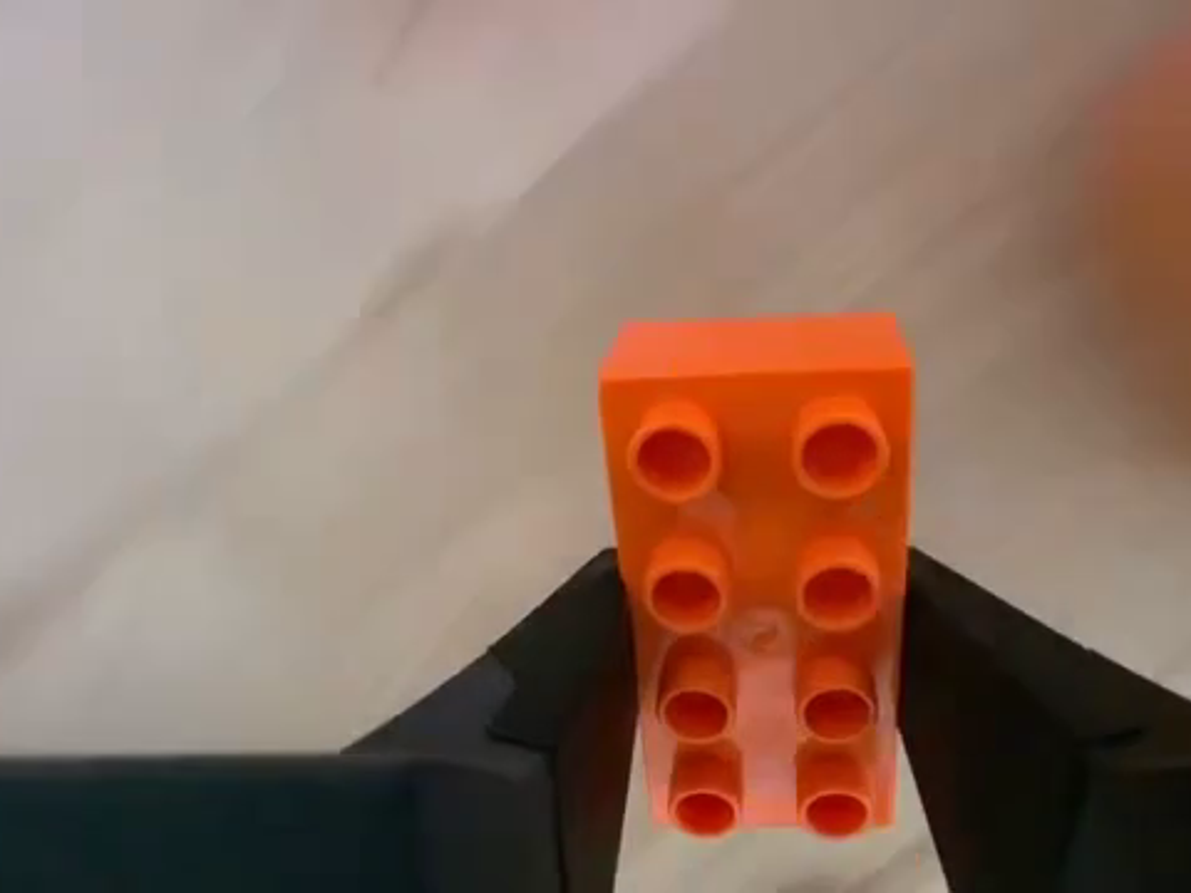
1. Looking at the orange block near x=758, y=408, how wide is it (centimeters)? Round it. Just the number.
3
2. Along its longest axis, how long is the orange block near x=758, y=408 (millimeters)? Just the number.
64
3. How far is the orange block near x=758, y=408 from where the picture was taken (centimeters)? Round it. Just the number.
8
